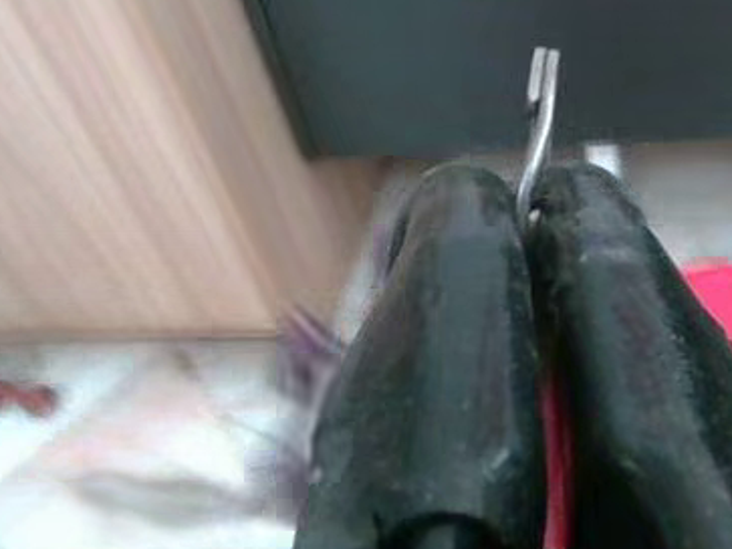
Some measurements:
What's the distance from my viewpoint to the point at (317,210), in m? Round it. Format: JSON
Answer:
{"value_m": 1.05}
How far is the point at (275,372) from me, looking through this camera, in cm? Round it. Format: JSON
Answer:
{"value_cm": 108}
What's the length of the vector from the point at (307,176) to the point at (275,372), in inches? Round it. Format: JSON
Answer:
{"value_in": 10}
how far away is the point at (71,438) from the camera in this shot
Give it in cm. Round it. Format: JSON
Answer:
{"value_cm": 110}
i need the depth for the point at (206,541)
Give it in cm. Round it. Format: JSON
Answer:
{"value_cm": 94}
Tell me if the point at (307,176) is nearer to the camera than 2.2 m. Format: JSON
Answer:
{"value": true}
